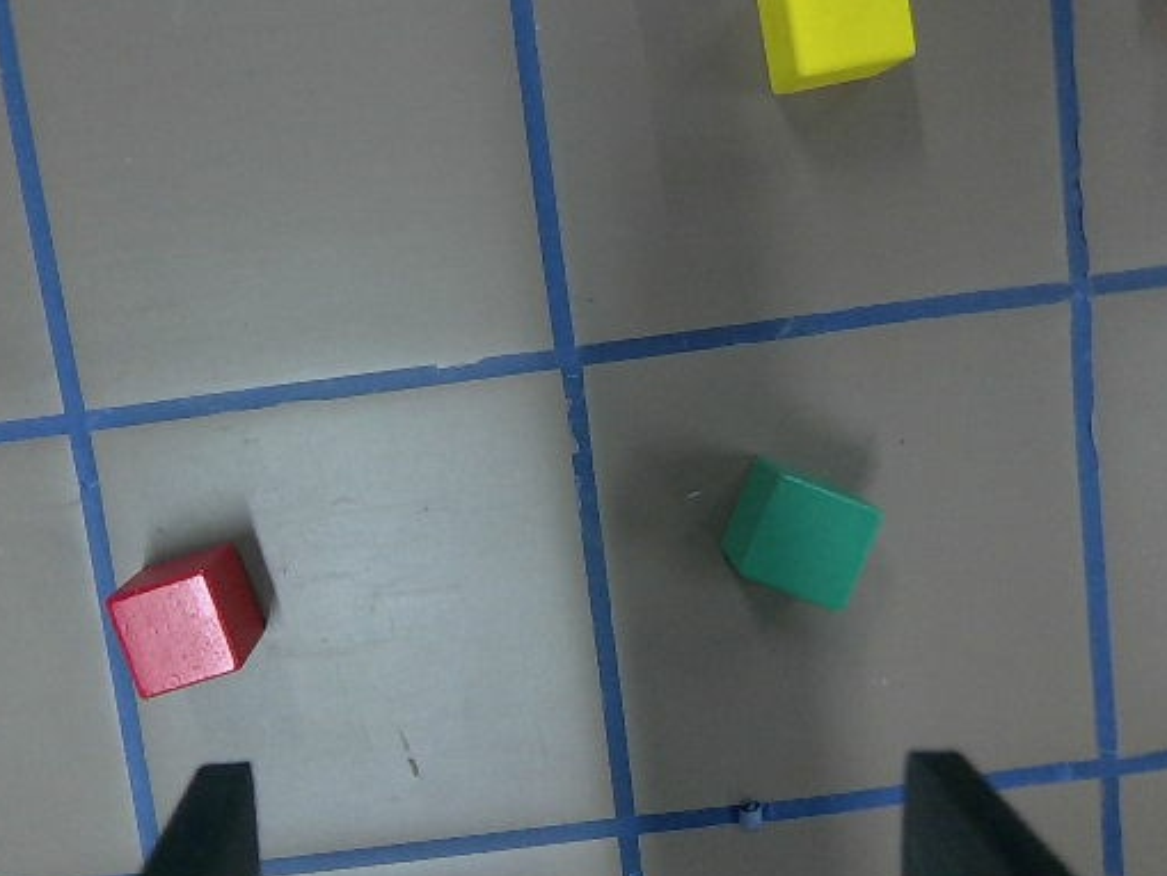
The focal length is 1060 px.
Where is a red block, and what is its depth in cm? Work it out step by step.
Pixel: (191, 618)
Endpoints: (123, 640), (254, 599)
Size in pixels = sqrt((254 - 123)^2 + (640 - 599)^2) = 137 px
Real size ≈ 6.2 cm
Distance = focal length * real size / size in pixels = 1060 * 6.2 / 137 = 48.0 cm
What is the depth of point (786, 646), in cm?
52.1
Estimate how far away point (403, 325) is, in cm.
50.5
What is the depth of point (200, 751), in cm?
53.5
